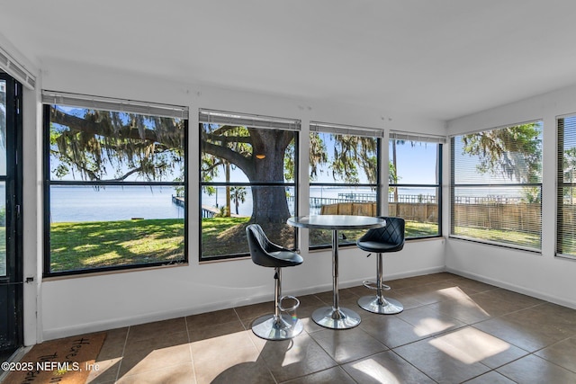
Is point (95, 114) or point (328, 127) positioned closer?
point (95, 114)

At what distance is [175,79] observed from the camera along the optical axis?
9.65ft

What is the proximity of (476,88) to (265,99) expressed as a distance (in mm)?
2394

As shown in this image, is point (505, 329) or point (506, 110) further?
point (506, 110)

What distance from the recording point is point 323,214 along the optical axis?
12.4ft

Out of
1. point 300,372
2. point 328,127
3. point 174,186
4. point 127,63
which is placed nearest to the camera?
point 300,372

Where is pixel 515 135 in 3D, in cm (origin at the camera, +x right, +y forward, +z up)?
(300, 379, 75)

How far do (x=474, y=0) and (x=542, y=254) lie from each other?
323cm

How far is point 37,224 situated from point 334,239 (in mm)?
2670

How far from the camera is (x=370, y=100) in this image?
12.1 ft

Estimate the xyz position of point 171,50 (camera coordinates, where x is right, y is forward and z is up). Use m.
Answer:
(-0.96, 2.37, 1.16)

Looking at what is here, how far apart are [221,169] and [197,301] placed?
148 cm

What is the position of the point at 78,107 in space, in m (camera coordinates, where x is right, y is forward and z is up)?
(-1.96, 2.69, 0.79)

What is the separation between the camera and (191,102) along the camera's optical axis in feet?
10.1

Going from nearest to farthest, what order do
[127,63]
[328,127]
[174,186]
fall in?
[127,63], [174,186], [328,127]

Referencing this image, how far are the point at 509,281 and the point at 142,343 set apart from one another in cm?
437

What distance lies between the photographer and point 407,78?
295cm

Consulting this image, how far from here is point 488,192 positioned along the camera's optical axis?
4.11 m

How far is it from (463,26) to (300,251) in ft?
8.98

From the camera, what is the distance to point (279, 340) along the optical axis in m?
2.51

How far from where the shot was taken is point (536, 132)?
354cm

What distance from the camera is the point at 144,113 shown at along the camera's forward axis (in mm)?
2912
